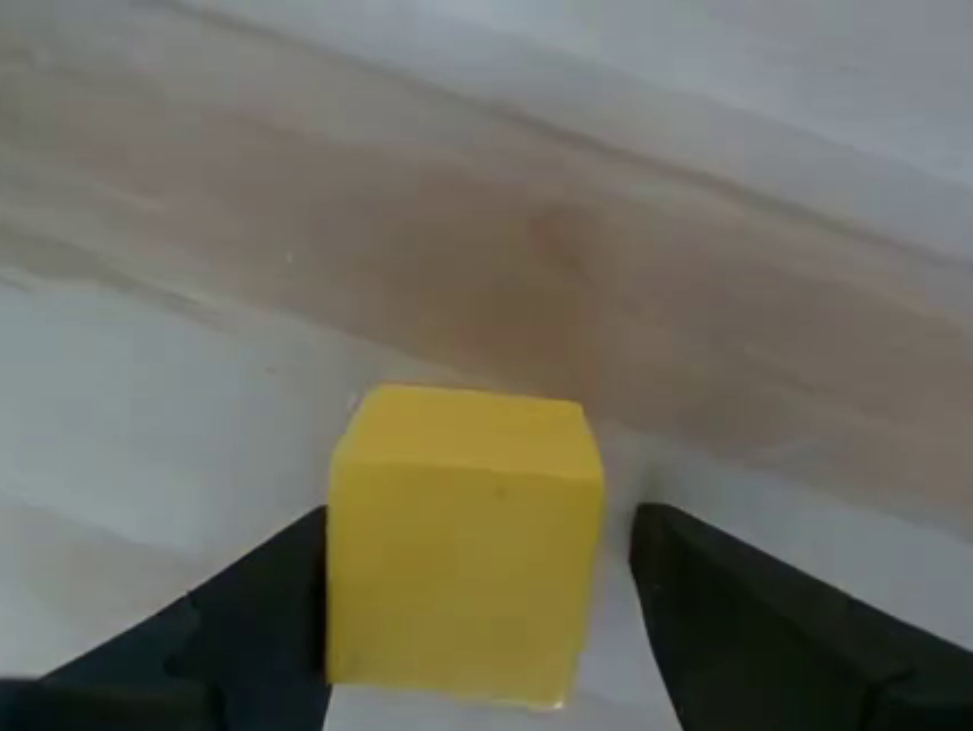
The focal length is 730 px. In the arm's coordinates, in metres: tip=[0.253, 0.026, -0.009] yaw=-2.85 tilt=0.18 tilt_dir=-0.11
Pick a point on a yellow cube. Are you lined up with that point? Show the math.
Yellow cube: at (467, 483)
Going straight down, the gripper lands at: (502, 534)
Gap right in the picture ≈ -0.002 m
Gap up in the picture ≈ 0.019 m
Picture right, in the arm's axes = (cos(yaw), sin(yaw)) = (cos(-2.85), sin(-2.85)) = (-0.958, -0.287)
Picture up, in the arm's axes = (-sin(yaw), cos(yaw)) = (0.287, -0.958)
Move = gap right · picture right + gap up · picture up = -0.002 · (-0.958, -0.287) + 0.019 · (0.287, -0.958) = (0.007, -0.018) m
New position = tip + move = (0.253, 0.026) + (0.007, -0.018) = (0.260, 0.008) m
Length of the move = √(0.007² + (-0.018)²) = 0.019 m
Lined up (within 0.02 m)? 0.019 < 0.02, so yes
